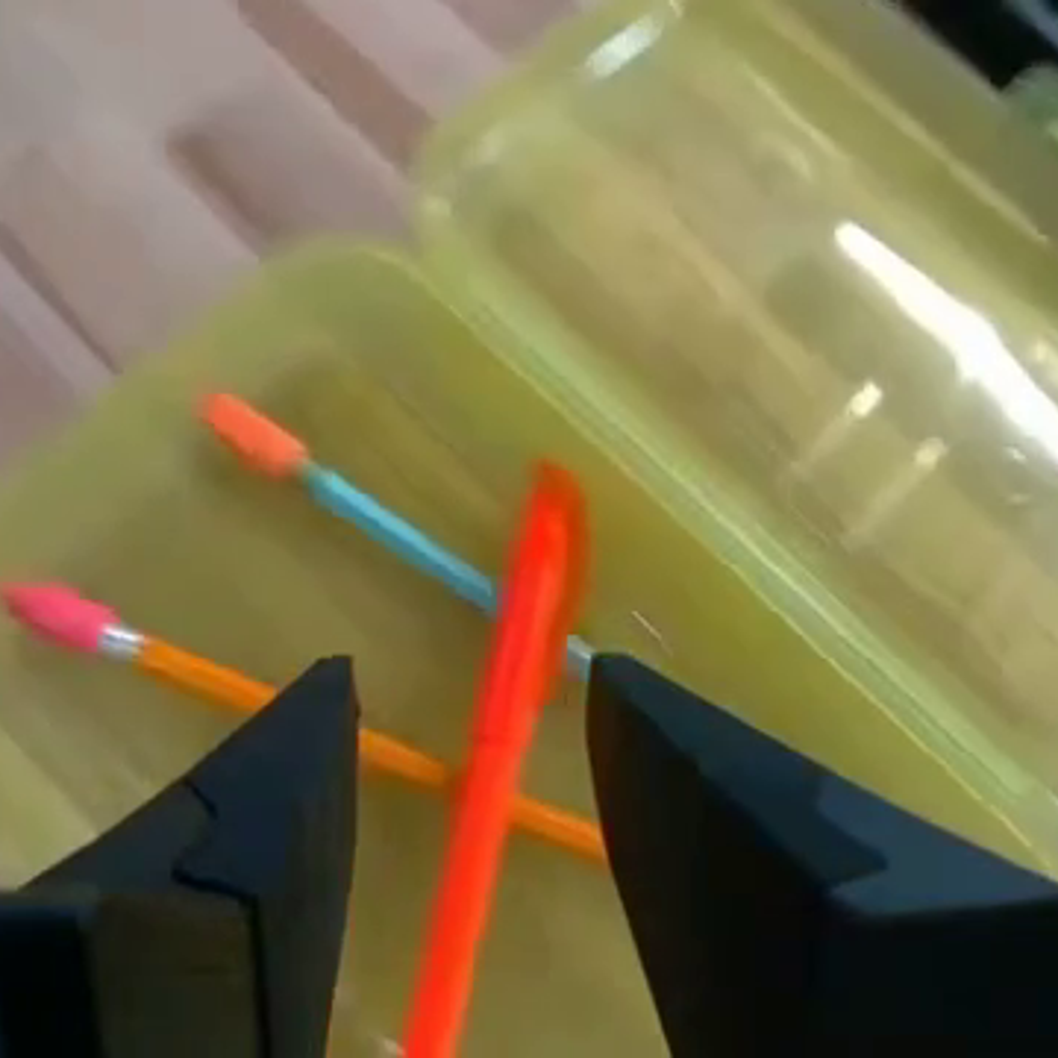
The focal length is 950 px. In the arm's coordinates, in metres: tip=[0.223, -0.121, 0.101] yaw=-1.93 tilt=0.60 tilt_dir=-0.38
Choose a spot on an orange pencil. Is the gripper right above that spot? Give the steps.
Orange pencil: at (57, 612)
Going straight down, the gripper lands at: (441, 730)
Offset right in the picture: about -0.083 m
Offset up in the picture: about 0.023 m
Picture right, in the arm's axes = (cos(yaw), sin(yaw)) = (cos(-1.93), sin(-1.93)) = (-0.352, -0.936)
Picture up, in the arm's axes = (-sin(yaw), cos(yaw)) = (0.936, -0.352)
Move = offset right * picture right + offset up * picture up = -0.083 * (-0.352, -0.936) + 0.023 * (0.936, -0.352) = (0.051, 0.070) m
Goal = tip + move = (0.223, -0.121) + (0.051, 0.070) = (0.274, -0.051) m
Distance to move = sqrt(0.051^2 + 0.070^2) = 0.087 m
Lined up (within 0.02 m)? 0.087 >= 0.02, so no
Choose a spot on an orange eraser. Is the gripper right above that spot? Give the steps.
Orange eraser: at (245, 427)
Going straight down, the gripper lands at: (441, 730)
Offset right in the picture: about -0.046 m
Offset up in the picture: about 0.068 m
Picture right, in the arm's axes = (cos(yaw), sin(yaw)) = (cos(-1.93), sin(-1.93)) = (-0.352, -0.936)
Picture up, in the arm's axes = (-sin(yaw), cos(yaw)) = (0.936, -0.352)
Move = offset right * picture right + offset up * picture up = -0.046 * (-0.352, -0.936) + 0.068 * (0.936, -0.352) = (0.080, 0.019) m
Goal = tip + move = (0.223, -0.121) + (0.080, 0.019) = (0.303, -0.102) m
Distance to move = sqrt(0.080^2 + 0.019^2) = 0.082 m
Lined up (within 0.02 m)? 0.082 >= 0.02, so no
